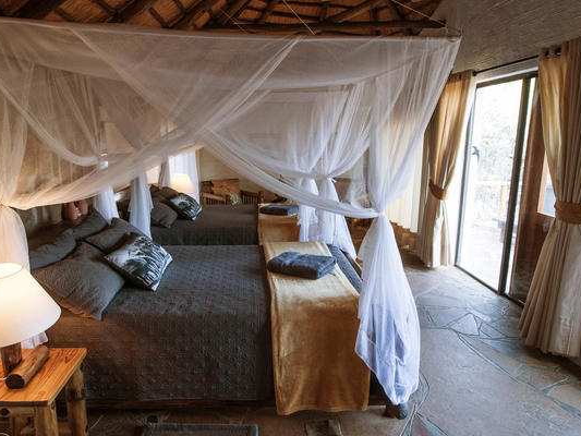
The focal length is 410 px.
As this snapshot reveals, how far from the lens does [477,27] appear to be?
4.14 meters

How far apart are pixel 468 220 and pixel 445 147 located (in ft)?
3.03

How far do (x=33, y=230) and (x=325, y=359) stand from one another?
2060 mm

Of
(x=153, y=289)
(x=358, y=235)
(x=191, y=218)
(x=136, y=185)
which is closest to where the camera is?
(x=153, y=289)

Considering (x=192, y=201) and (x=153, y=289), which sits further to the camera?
(x=192, y=201)

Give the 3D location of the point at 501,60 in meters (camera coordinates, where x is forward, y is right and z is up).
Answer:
(3.82, 1.89, 1.42)

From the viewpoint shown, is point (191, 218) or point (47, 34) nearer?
point (47, 34)

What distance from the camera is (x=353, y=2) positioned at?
4.66m

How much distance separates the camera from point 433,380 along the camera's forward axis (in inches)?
107

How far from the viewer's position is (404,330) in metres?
2.26

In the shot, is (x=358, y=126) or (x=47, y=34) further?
(x=358, y=126)

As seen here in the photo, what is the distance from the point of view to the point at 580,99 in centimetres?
282

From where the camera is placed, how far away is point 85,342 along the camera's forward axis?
6.83 ft

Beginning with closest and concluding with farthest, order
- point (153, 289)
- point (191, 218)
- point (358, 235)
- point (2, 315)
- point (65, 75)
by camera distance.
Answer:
point (2, 315) → point (65, 75) → point (153, 289) → point (191, 218) → point (358, 235)

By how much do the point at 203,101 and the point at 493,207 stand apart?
3780 mm

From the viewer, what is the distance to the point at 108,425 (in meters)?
2.14

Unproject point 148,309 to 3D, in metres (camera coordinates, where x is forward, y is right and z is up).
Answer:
(2.19, -0.79, -0.50)

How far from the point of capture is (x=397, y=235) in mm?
5942

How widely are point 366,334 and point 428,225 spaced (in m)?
3.10

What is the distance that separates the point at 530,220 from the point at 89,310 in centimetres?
367

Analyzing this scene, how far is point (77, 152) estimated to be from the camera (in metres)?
2.09

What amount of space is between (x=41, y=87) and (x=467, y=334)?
335 centimetres

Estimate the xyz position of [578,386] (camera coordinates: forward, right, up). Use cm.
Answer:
(273, 181, -107)
